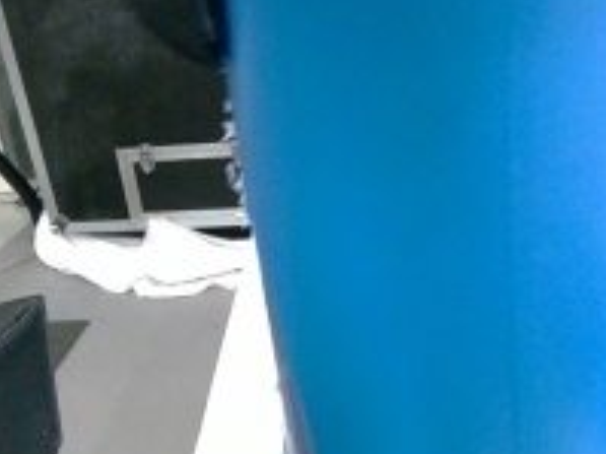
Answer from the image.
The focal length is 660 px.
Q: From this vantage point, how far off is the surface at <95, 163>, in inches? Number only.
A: 82.4
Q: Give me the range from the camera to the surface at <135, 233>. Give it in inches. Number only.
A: 83.5
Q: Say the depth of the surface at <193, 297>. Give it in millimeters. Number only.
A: 1794
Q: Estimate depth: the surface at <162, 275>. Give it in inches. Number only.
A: 71.5
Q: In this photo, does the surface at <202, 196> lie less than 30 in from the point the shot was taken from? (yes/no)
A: No.
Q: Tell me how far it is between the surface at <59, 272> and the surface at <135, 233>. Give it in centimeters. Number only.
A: 26.1
